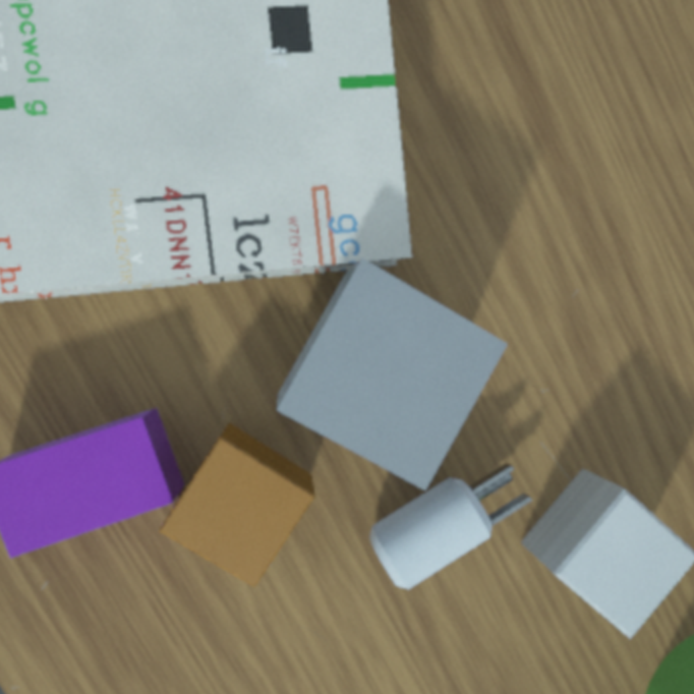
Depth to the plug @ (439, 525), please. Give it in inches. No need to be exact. 9 inches.
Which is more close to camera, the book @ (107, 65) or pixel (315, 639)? The book @ (107, 65).
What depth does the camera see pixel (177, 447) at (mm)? 254 millimetres.
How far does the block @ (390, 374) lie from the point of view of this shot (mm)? 210 millimetres.
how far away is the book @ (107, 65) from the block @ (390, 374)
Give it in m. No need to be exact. 0.12 metres.
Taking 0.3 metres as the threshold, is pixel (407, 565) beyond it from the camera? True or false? False.
